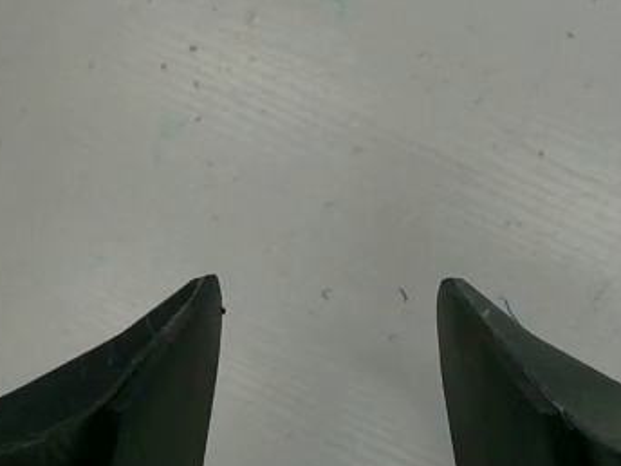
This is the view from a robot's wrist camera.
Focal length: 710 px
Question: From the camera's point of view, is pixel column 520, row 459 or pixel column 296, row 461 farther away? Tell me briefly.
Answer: Looks like pixel column 296, row 461.

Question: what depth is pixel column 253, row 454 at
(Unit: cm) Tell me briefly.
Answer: Looks like 29.1 cm.

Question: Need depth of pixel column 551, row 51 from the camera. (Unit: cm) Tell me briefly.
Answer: The depth is 27.5 cm.

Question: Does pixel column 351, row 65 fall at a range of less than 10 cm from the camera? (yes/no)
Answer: no

